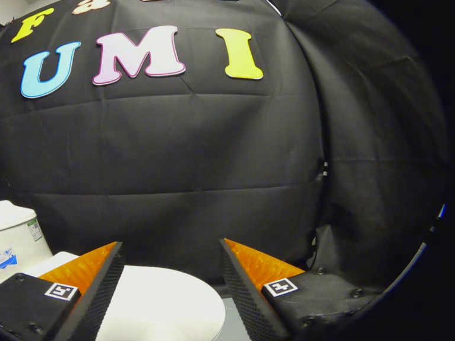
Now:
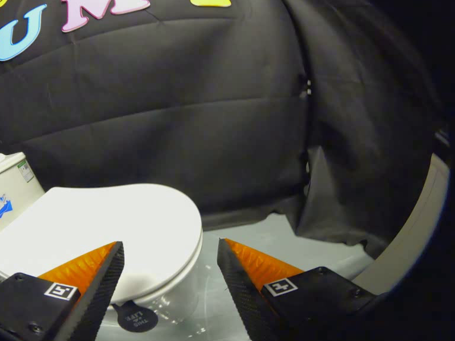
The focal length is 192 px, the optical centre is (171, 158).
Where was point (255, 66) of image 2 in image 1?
[279, 151]
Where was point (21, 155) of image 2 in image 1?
[31, 214]
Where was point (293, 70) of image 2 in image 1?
[314, 154]
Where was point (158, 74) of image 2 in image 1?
[185, 155]
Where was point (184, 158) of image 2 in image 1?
[197, 241]
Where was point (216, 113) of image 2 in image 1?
[236, 200]
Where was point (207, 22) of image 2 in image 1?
[238, 98]
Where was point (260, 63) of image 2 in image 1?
[284, 147]
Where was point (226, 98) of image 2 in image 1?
[248, 185]
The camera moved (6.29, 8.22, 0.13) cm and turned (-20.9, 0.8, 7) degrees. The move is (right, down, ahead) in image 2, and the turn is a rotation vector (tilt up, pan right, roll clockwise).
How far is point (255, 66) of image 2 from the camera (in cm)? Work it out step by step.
Match in image 1: (279, 151)
Lens distortion: too large to triangulate
Estimated depth ≈ 56.1 cm
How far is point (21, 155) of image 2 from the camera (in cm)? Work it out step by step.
Match in image 1: (31, 214)
Lens distortion: too large to triangulate
Estimated depth ≈ 43.7 cm
